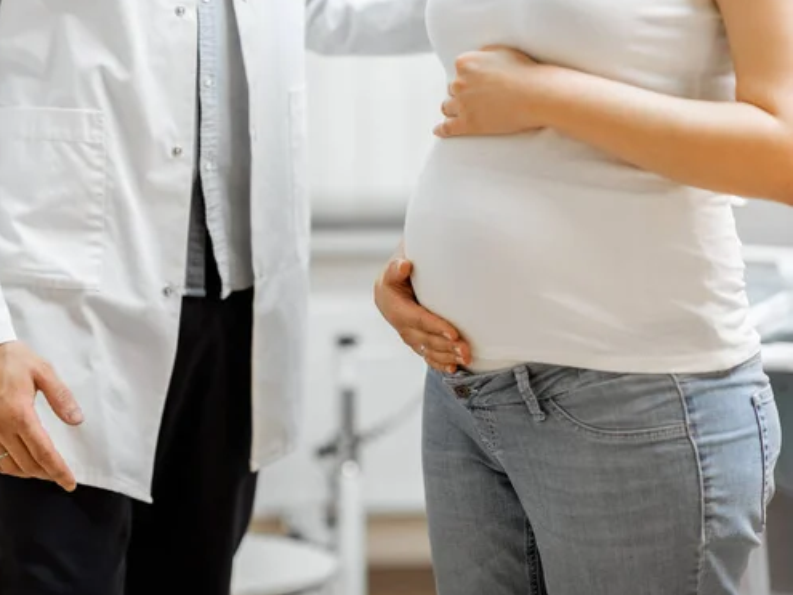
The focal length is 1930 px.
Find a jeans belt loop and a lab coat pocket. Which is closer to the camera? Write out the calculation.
Jeans belt loop: pixel (529, 393), depth ≈ 175.2 cm
Lab coat pocket: pixel (45, 194), depth ≈ 197.5 cm
Compare the depths: 175.2 < 197.5
Closer to the camera: jeans belt loop
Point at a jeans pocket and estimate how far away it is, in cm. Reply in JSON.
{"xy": [768, 446], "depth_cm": 173.3}
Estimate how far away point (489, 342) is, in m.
1.781
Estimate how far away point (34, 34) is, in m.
1.973
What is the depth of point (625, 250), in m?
1.710
